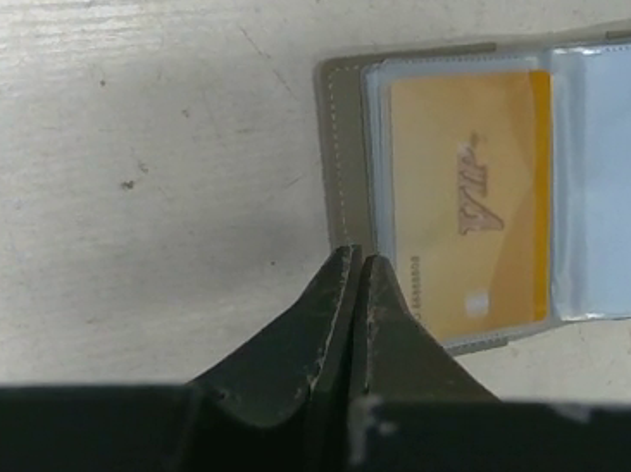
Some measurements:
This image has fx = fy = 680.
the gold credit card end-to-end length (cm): 8.3
